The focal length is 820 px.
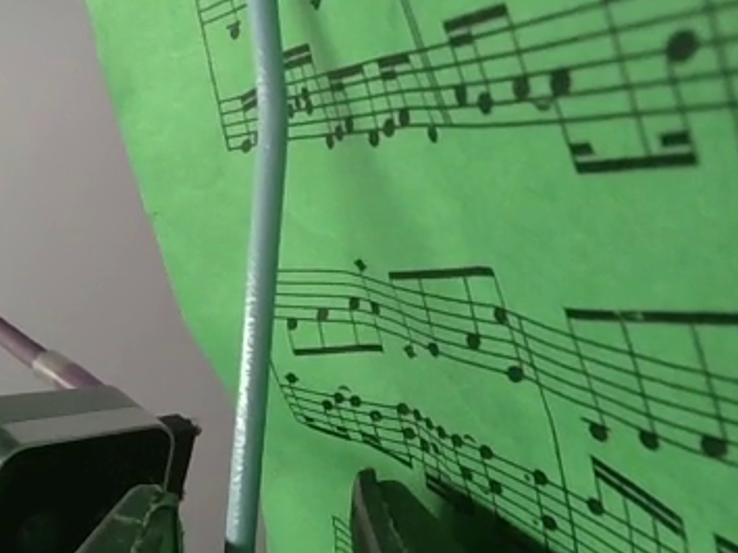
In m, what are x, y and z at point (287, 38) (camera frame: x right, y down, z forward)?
(-0.009, -0.025, 0.085)

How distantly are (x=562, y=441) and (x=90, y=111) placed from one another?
1.707 feet

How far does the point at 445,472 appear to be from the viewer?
0.091 metres

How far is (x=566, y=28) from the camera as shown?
0.054m

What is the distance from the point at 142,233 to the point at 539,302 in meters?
0.511

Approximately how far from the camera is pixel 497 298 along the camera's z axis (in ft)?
0.236

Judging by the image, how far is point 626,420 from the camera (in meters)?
0.064

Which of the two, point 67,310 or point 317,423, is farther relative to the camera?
point 67,310

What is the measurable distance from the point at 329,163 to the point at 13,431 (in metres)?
0.097

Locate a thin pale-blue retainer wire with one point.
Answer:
(258,200)

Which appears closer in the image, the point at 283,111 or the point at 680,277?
the point at 680,277

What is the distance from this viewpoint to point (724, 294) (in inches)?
2.07

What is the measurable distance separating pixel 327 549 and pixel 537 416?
0.054 m

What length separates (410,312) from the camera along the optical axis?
0.085 meters

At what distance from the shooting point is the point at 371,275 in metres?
0.089

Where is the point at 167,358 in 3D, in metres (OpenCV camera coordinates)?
(-0.141, 0.057, 0.559)

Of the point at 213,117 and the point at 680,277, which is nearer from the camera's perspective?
the point at 680,277

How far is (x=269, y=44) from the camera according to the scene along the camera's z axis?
0.281ft
